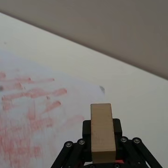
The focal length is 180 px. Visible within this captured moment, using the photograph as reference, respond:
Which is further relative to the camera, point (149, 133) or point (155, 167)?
point (149, 133)

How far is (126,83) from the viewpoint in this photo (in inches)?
13.11

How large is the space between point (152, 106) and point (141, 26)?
139 mm

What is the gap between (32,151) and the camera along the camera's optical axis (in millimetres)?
231

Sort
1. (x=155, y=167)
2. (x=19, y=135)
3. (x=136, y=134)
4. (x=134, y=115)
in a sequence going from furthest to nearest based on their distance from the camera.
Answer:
(x=134, y=115)
(x=136, y=134)
(x=19, y=135)
(x=155, y=167)

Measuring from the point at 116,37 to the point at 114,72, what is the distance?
6.9 centimetres

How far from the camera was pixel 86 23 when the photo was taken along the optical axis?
368mm

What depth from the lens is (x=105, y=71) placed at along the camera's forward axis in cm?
35.1

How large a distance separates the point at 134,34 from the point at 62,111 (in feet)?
0.61

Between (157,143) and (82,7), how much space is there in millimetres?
272

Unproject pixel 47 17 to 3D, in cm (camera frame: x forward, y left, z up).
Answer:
(41.0, 8.2, 14.8)

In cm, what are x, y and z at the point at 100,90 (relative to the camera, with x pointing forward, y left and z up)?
(31.6, -2.8, -1.2)

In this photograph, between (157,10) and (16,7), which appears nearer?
(157,10)

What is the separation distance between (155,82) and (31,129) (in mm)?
232

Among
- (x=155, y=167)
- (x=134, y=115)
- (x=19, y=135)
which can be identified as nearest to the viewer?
(x=155, y=167)

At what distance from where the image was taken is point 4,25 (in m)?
0.42

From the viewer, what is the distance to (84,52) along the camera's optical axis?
0.38 meters

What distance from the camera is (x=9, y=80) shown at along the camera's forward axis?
307 mm

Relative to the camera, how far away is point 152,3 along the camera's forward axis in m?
0.28

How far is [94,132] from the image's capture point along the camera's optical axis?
14.7cm

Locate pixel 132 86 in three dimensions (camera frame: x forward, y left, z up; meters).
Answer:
(0.329, -0.088, -0.004)

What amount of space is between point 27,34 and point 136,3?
0.784 feet

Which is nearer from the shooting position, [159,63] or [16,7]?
[159,63]
